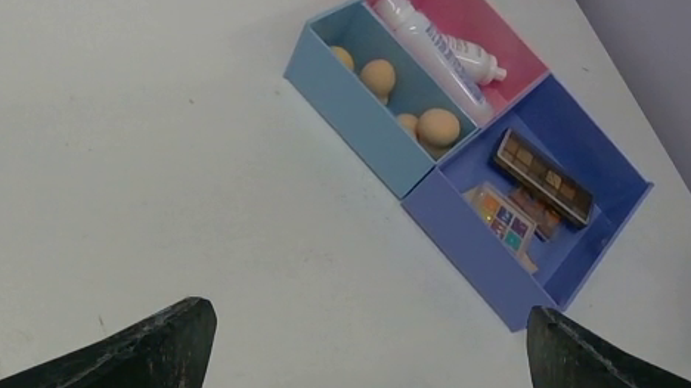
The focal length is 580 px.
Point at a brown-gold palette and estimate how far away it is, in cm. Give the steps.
Location: (518, 158)
Opposite edges: (500, 143), (588, 213)
Size in pixels = sqrt((588 - 500)**2 + (213 - 143)**2) = 112 px
Actual size ~ 12.5 cm
Depth = focal length * actual size / size in pixels = 580 * 12.5 / 112 = 64.7 cm
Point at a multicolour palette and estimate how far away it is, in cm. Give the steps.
Location: (505, 220)
Opposite edges: (475, 189), (528, 242)
Size in pixels = sqrt((528 - 475)**2 + (242 - 189)**2) = 75 px
Actual size ~ 7.6 cm
Depth = focal length * actual size / size in pixels = 580 * 7.6 / 75 = 58.8 cm
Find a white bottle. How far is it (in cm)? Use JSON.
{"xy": [411, 25], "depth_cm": 54.4}
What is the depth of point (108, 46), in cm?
48.5
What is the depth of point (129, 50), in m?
0.49
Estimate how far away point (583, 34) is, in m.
0.82
